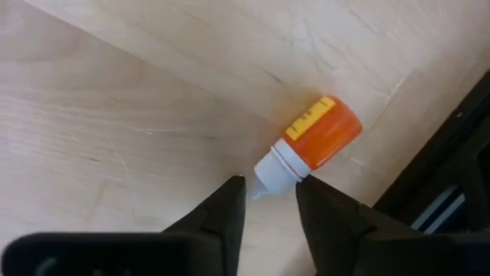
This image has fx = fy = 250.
Best lateral move for the gripper to clear the small orange food coloring bottle @ 310,146: left.
As seen in the photo, from the black frame rail @ 452,176 the gripper is off to the left.
best vertical move in the frame to get away from the small orange food coloring bottle @ 310,146: down
